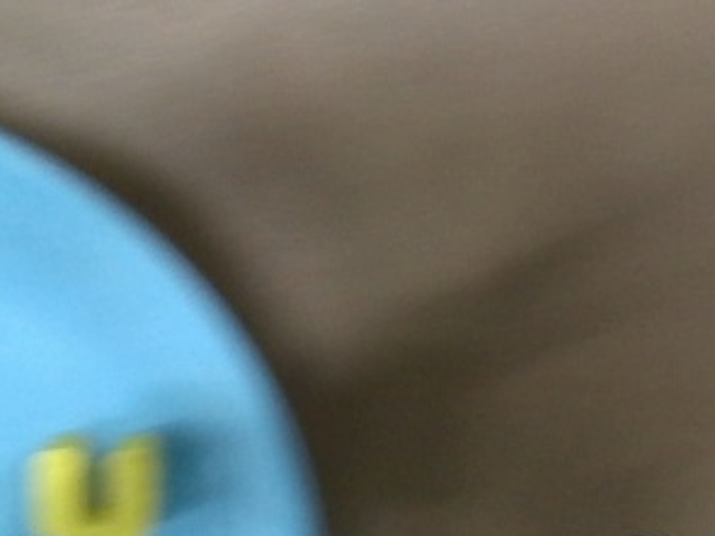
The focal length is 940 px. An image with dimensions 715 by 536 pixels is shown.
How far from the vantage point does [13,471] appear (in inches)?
7.91

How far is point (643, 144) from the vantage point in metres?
0.191

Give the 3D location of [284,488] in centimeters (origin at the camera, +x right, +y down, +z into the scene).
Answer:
(-1.4, 4.2, 18.5)

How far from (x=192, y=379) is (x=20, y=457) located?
4.2cm

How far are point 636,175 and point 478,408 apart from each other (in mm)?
60

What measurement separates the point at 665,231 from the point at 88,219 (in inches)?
4.57

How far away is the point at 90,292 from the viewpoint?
0.185 metres

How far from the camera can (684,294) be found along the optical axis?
19.9 cm

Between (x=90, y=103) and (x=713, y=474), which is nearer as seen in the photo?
(x=90, y=103)

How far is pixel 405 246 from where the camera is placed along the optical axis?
0.196 metres

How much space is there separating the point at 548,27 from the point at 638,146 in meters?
0.031

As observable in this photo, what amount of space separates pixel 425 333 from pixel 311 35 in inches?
2.61

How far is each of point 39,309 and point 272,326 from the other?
0.046 meters

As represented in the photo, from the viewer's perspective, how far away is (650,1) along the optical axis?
18.4cm

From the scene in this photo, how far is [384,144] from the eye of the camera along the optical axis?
7.50 inches

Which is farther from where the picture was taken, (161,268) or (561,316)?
(561,316)

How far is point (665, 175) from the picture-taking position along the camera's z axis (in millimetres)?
193

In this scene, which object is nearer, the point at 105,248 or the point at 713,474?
the point at 105,248

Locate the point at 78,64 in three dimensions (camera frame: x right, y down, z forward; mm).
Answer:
(-55, -40, 186)

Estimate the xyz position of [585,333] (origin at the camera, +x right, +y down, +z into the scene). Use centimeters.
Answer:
(4.9, 1.4, 20.1)

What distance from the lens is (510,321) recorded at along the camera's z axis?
0.200m
